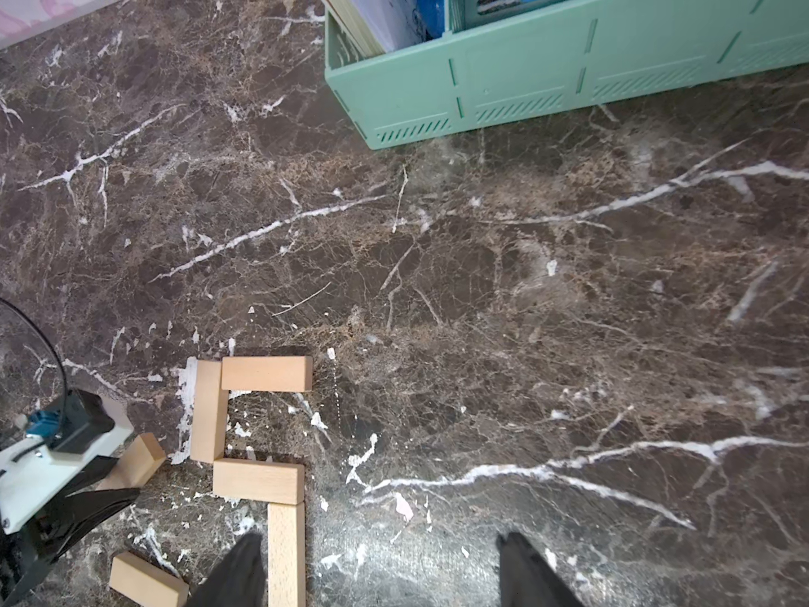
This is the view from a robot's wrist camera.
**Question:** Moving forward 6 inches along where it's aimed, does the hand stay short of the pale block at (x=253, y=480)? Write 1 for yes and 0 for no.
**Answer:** 1

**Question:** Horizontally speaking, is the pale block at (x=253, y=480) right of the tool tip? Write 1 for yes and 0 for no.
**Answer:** 0

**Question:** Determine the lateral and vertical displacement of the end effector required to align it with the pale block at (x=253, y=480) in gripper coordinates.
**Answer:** 4.5 inches to the left, 6.7 inches down

